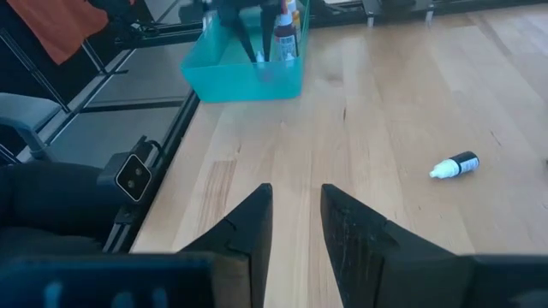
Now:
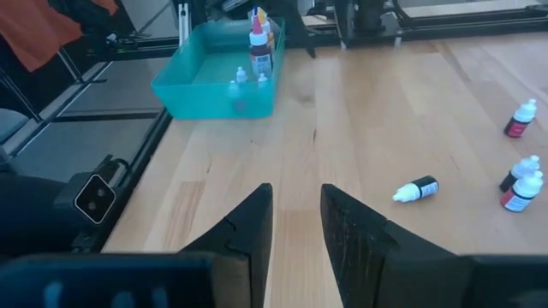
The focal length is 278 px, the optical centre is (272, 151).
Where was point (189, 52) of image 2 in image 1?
[214, 34]
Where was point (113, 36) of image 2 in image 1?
[136, 24]
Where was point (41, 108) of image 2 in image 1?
[69, 99]
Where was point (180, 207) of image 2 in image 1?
[213, 186]
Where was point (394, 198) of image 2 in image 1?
[431, 174]
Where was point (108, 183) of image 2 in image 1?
[144, 163]
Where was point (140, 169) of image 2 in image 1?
[172, 151]
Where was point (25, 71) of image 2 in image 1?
[53, 64]
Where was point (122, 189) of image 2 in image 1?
[156, 170]
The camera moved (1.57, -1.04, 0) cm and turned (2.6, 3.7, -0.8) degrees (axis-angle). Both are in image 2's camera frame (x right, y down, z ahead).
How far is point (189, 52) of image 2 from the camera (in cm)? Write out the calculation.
Same point in image 1: (214, 34)
Lens distortion: small
Without the rotation = (214, 34) rotated by (-2.6, -3.7, 0.8) degrees = (198, 46)
Disparity in x = 198 - 189 = 9 px, too small to triangulate
Estimated depth ~ 52.3 cm
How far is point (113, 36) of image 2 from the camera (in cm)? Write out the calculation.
Same point in image 1: (136, 24)
Lens distortion: small
Without the rotation = (136, 24) rotated by (-2.6, -3.7, 0.8) degrees = (118, 33)
Disparity in x = 118 - 113 = 5 px, too small to triangulate
Estimated depth ~ 64.4 cm
